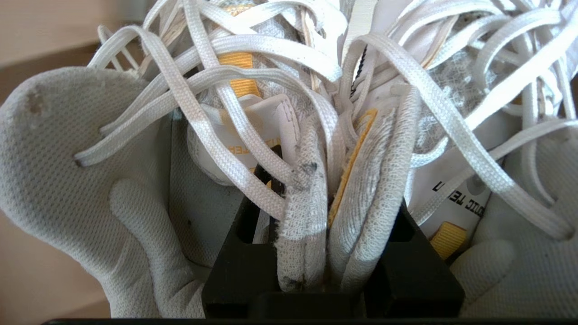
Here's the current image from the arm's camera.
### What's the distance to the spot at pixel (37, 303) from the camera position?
About 15.7 in from the camera.

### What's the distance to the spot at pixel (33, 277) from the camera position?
About 15.3 in from the camera.

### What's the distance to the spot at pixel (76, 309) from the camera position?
About 15.8 in from the camera.

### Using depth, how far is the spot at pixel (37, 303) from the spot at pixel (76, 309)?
Looks like 2.0 in.

